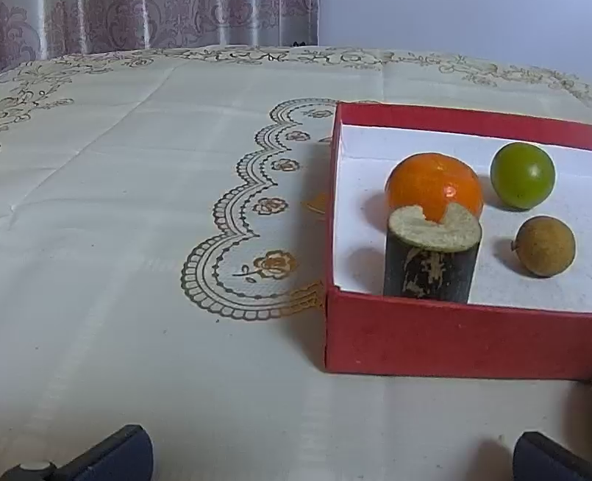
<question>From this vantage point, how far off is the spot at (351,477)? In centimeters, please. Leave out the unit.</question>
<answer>13.9</answer>
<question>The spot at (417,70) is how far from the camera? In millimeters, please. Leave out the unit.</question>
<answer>512</answer>
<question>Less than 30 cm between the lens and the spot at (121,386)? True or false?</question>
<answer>true</answer>
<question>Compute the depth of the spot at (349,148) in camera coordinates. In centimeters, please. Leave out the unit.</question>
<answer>31.4</answer>
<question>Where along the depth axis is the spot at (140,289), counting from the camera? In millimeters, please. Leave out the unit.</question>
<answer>216</answer>
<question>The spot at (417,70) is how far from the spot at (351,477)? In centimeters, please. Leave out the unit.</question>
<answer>45.1</answer>
